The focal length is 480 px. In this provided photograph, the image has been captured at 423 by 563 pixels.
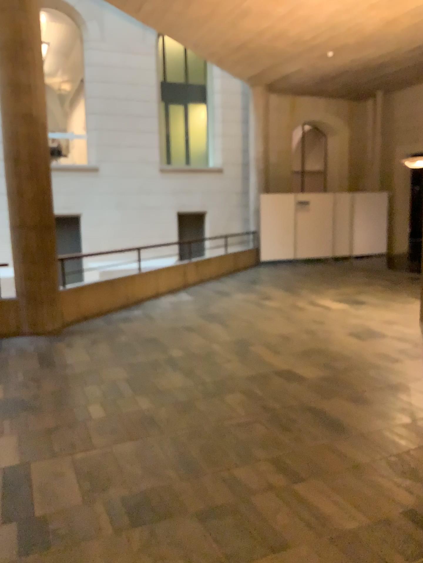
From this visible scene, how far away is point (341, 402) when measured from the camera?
3.76 m

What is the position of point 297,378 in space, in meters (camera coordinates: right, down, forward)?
(0.77, 0.89, 4.29)

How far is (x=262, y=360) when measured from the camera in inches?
188

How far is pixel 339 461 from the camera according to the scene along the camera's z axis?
9.46 feet

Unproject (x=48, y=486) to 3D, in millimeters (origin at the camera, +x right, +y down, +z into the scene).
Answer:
(-935, 1178, 2719)

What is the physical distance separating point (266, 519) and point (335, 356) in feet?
8.73

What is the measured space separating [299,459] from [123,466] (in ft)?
3.54

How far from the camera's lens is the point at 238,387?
13.5ft

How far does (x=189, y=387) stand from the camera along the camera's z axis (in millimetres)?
4156

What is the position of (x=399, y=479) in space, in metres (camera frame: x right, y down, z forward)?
(1.05, 1.12, 2.68)

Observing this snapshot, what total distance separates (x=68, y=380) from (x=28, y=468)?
1.48m

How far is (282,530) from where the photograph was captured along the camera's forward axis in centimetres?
230

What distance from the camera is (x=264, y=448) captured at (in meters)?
3.08

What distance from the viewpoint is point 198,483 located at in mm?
2703

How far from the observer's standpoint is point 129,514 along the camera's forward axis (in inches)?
96.2

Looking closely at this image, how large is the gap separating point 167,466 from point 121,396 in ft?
3.98
